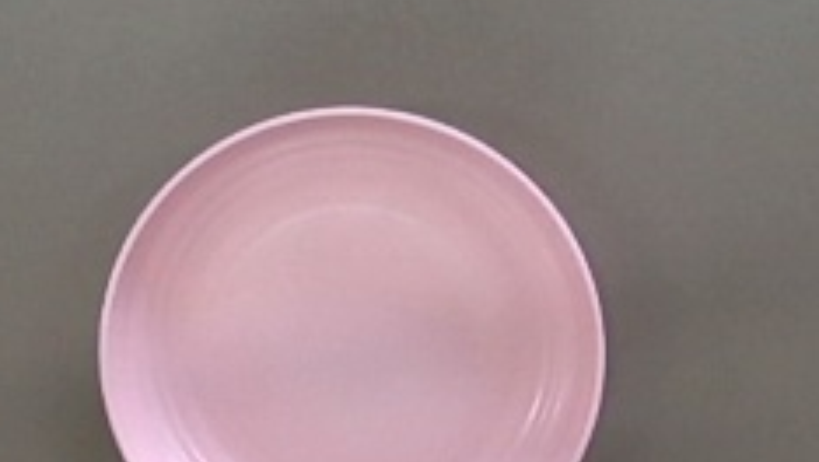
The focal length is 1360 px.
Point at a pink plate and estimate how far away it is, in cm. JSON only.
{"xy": [351, 334], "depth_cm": 55.1}
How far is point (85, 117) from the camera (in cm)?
54.2
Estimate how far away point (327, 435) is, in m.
0.557
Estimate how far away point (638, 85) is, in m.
0.533
